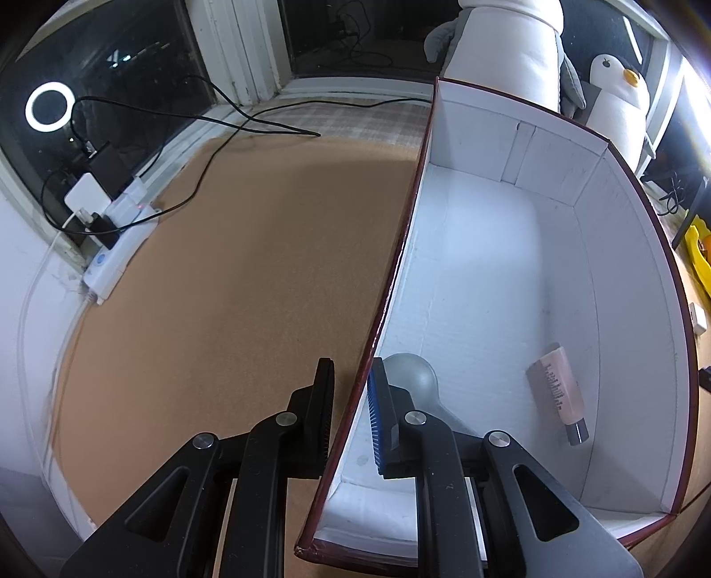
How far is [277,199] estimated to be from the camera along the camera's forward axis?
0.833ft

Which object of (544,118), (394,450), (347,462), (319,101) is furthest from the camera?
(319,101)

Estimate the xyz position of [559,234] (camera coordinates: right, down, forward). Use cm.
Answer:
(20.9, -6.1, 20.9)

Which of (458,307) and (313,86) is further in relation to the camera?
(313,86)

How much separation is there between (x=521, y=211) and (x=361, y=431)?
0.804 ft

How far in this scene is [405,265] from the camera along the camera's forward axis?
20.1 centimetres

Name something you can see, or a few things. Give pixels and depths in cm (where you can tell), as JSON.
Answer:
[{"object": "pink tube", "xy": [558, 394], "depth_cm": 13.7}, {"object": "power strip", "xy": [120, 254], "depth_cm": 22.5}, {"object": "white box", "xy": [413, 214]}]

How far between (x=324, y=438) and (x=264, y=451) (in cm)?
1.9

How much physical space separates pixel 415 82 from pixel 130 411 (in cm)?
57.7

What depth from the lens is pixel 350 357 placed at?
17.5 cm

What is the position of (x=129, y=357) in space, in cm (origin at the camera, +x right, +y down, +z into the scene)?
(-20.3, 5.6, 18.5)

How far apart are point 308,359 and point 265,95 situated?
49.7cm

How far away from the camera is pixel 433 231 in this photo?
216 mm

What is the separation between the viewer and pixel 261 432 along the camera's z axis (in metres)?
0.071

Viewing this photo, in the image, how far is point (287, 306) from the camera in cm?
19.7

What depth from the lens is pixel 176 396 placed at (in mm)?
168

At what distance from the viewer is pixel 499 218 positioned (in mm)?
221

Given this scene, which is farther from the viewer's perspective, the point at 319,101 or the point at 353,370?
the point at 319,101
